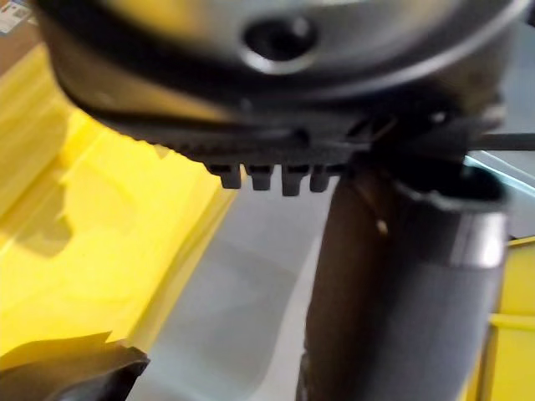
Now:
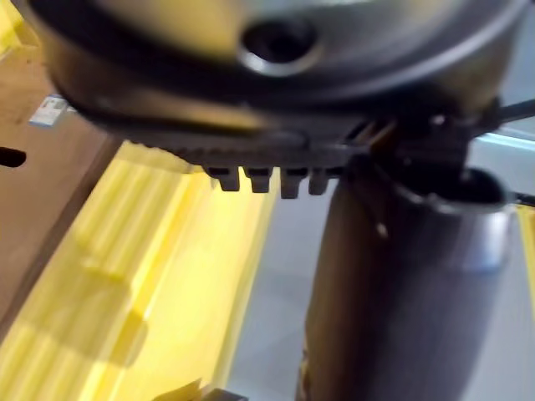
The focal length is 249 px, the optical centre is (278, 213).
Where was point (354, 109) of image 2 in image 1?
on the gripper
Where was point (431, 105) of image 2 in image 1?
on the gripper
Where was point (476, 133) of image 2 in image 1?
on the gripper
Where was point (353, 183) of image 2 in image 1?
on the gripper
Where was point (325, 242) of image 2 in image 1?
on the gripper
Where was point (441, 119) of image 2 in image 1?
on the gripper
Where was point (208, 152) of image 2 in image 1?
on the gripper
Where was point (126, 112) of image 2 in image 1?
on the gripper
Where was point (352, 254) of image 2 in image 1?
on the gripper
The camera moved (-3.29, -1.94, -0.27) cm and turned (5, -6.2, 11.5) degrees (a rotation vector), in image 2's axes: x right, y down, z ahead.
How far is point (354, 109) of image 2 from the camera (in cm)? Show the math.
In image 1: it moves with the camera, so can't triangulate
Estimated depth ≈ 4.7 cm
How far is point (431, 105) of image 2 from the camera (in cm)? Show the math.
In image 1: it moves with the camera, so can't triangulate
Estimated depth ≈ 4.8 cm
